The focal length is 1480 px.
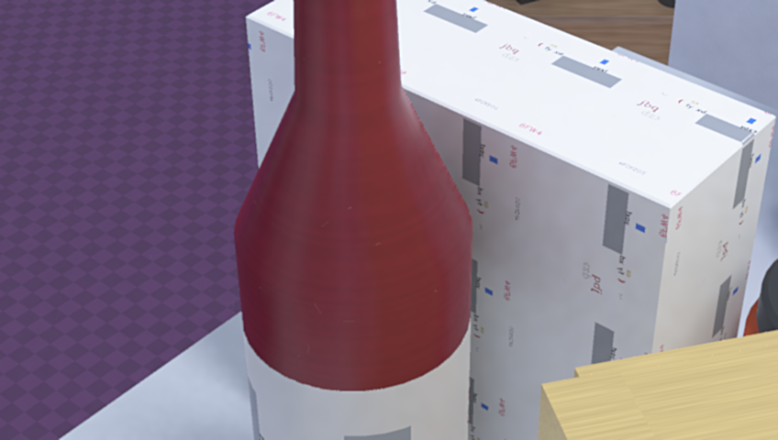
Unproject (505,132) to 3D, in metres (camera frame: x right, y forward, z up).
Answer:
(0.037, 0.470, 0.028)

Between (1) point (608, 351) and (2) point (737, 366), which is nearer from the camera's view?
(2) point (737, 366)

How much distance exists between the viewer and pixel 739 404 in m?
0.318

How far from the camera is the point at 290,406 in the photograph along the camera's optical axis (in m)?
0.475

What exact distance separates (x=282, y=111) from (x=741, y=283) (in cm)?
17.6

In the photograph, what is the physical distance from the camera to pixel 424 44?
512 mm

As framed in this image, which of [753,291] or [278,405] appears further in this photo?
[753,291]

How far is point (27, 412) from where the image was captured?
1.973 meters

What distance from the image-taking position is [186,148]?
2454 millimetres

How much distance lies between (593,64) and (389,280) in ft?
0.379

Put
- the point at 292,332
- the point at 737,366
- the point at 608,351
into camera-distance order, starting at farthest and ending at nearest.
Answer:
the point at 608,351, the point at 292,332, the point at 737,366

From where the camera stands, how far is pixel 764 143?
1.565 feet

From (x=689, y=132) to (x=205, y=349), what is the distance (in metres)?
0.308

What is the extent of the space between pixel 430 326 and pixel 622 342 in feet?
0.221

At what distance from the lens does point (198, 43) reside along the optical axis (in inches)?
107.05

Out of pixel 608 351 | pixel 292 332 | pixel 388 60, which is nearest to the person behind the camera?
pixel 388 60

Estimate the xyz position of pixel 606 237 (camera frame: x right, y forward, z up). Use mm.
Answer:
(68, 462, -6)

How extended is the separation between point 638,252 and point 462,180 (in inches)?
2.71

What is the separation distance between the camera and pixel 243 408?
66.8cm

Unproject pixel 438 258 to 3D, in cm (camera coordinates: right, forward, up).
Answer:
(1.5, 44.8, -1.2)

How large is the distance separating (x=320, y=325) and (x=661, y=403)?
0.151 m

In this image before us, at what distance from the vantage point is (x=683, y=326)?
0.487 meters
